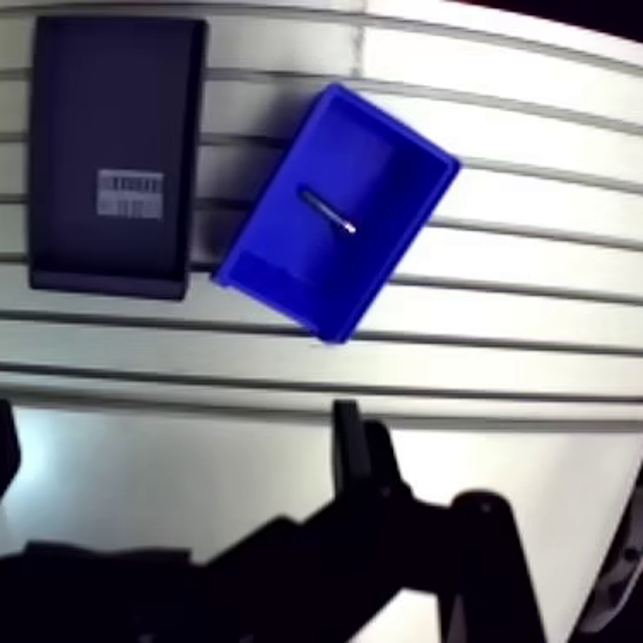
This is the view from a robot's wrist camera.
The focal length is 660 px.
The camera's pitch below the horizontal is 68 degrees.
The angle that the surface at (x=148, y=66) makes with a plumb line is 90 degrees.
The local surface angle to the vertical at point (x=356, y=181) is 89 degrees.
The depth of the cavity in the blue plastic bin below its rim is 0.073 m.
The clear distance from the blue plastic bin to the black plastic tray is 0.027 m.
